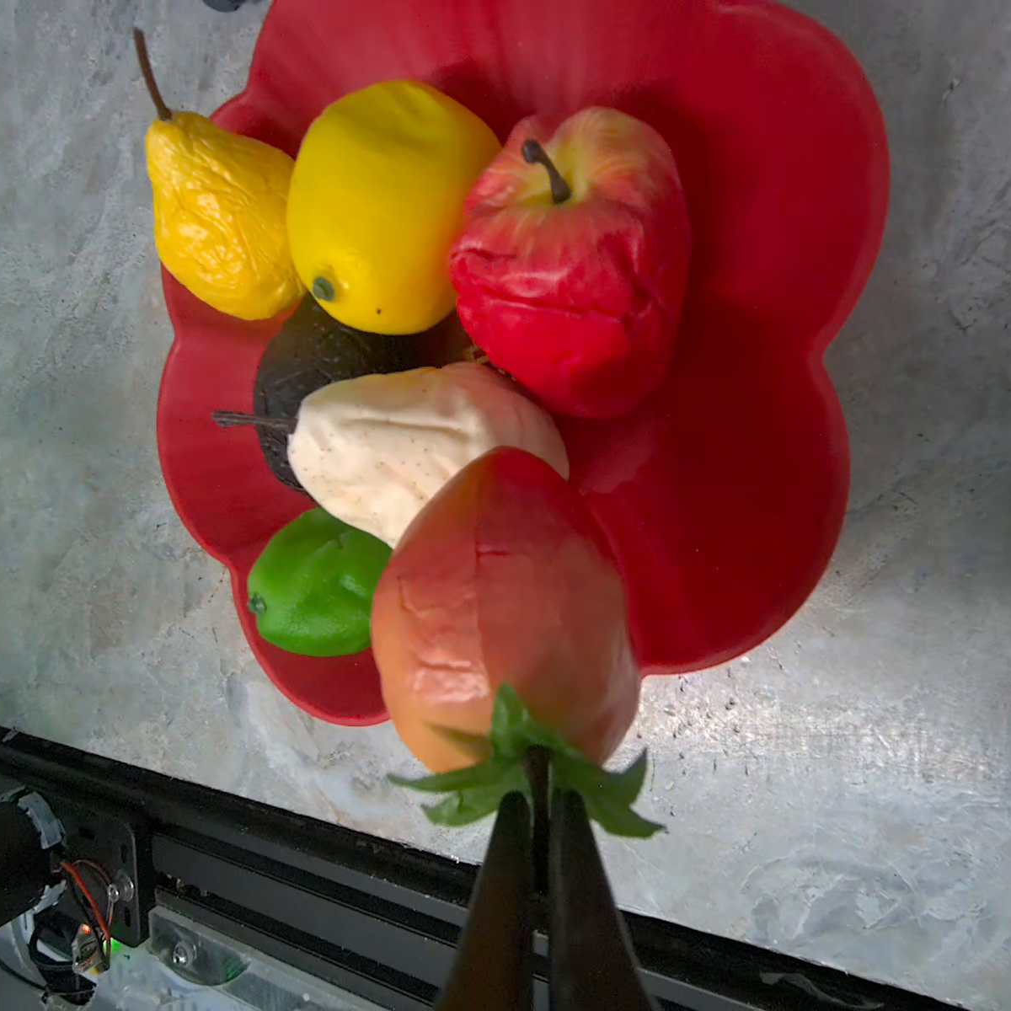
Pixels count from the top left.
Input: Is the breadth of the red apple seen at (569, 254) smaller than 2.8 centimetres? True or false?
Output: False
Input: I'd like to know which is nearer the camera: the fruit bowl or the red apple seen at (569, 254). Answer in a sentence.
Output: From the camera's viewpoint, the closer of the fruit bowl and the red apple seen at (569, 254) is the red apple.
